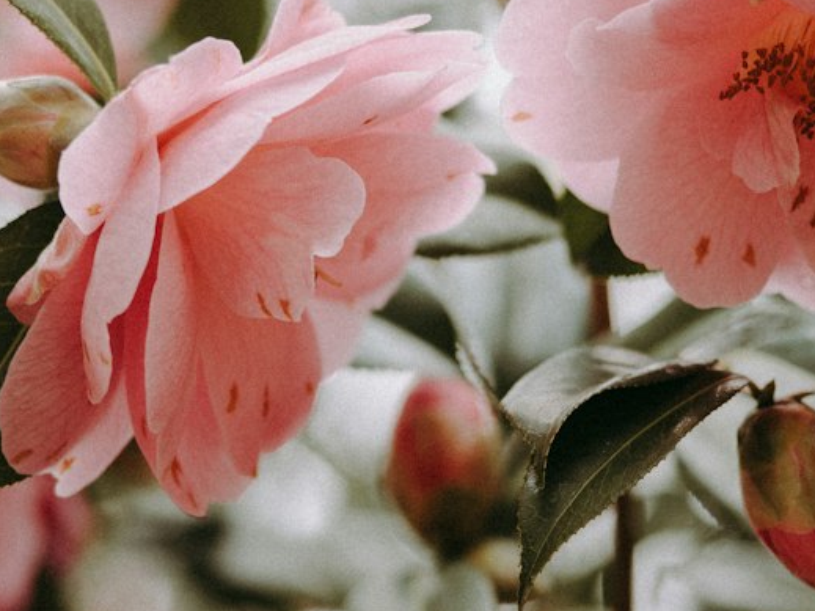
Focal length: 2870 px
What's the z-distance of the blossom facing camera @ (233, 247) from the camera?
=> 44.2 cm.
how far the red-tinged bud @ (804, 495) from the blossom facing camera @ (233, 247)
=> 9.7 cm.
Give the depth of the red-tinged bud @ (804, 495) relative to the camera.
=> 44.5 cm.
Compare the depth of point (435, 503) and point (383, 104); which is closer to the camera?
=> Point (383, 104).
